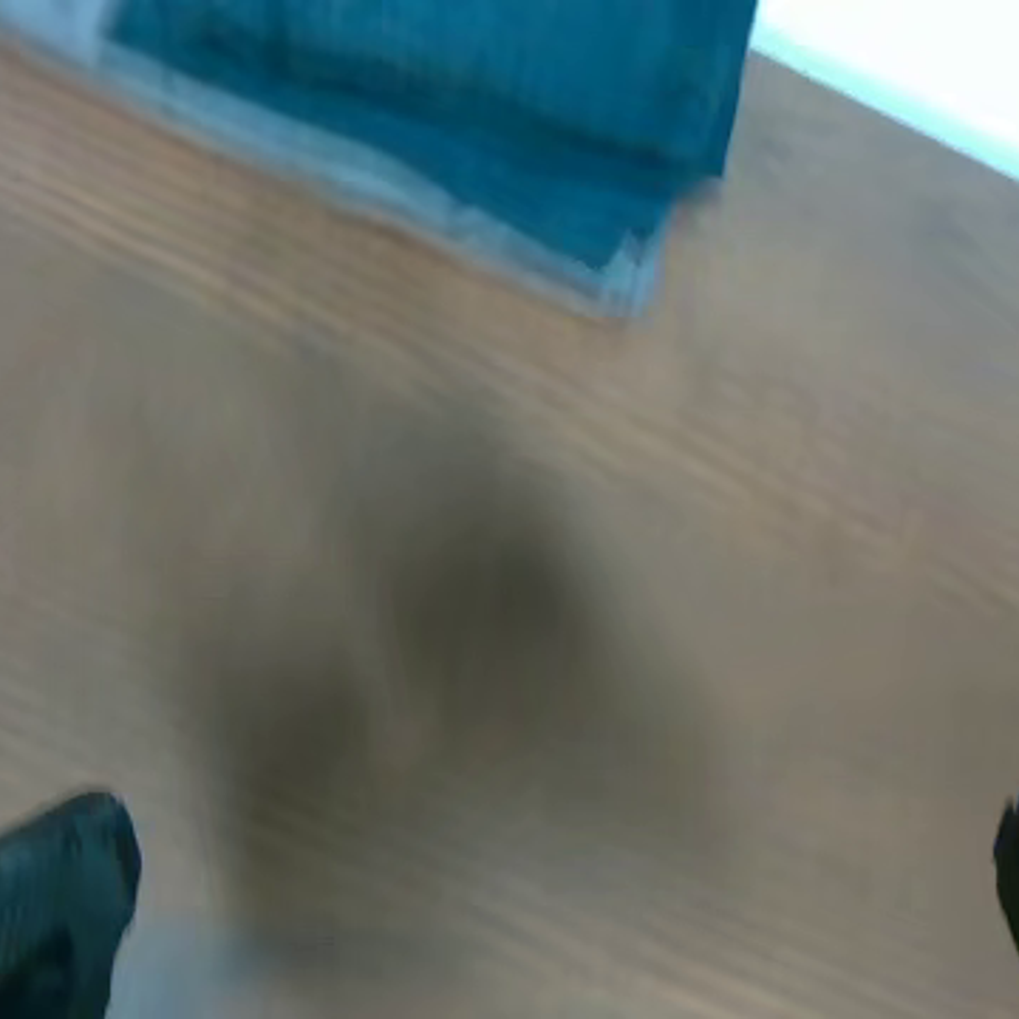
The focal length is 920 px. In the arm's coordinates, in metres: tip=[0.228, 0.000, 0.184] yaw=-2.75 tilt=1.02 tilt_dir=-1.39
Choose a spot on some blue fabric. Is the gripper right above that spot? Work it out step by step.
Blue fabric: at (553, 103)
Where the gripper would land: (333, 966)
Gap right in the image ≈ 0.039 m
Gap up in the image ≈ 0.328 m
Image right, in the arm's axes = (cos(yaw), sin(yaw)) = (cos(-2.75), sin(-2.75)) = (-0.924, -0.382)
Image up, in the arm's axes = (-sin(yaw), cos(yaw)) = (0.382, -0.924)
Move = gap right * image right + gap up * image up = 0.039 * (-0.924, -0.382) + 0.328 * (0.382, -0.924) = (0.089, -0.318) m
New position = tip + move = (0.228, 0.000) + (0.089, -0.318) = (0.317, -0.318) m
Length of the move = sqrt(0.089^2 + (-0.318)^2) = 0.330 m
Lined up (within 0.02 m)? 0.330 >= 0.02, so no
